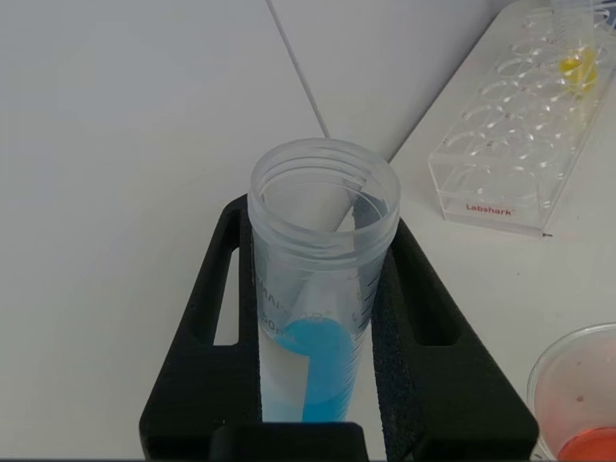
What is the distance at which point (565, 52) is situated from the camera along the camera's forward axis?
434mm

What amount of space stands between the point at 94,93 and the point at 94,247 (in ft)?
0.33

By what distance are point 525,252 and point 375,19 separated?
0.893 ft

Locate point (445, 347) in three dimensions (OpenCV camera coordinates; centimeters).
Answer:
(2.3, 2.0, 7.8)

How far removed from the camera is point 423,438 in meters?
0.07

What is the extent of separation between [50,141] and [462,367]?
10.42 inches

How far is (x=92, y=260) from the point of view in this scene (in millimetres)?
285

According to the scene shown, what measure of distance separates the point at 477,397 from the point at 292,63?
36.5cm

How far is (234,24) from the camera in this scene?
0.34 meters

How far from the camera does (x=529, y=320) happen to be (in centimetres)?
33.3

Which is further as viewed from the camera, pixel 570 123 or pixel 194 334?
pixel 570 123

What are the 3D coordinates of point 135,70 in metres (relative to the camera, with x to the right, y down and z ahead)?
(-0.115, -0.107, 0.286)

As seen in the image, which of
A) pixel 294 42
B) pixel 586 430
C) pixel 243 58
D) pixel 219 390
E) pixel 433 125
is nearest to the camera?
pixel 219 390

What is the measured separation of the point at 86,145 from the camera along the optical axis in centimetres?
27.0

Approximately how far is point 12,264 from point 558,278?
1.222 feet

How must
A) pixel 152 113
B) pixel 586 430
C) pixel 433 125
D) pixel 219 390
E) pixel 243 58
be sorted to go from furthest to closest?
pixel 433 125 → pixel 243 58 → pixel 152 113 → pixel 586 430 → pixel 219 390

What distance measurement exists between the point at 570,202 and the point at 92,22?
1.266ft

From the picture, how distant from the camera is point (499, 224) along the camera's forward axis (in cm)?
38.5

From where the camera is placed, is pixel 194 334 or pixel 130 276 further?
pixel 130 276

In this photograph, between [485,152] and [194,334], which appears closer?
[194,334]

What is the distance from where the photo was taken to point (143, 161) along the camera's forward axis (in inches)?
11.85

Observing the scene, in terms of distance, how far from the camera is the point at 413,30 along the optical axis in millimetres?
517

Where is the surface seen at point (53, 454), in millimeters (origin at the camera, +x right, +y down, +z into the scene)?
(-172, 152, 287)
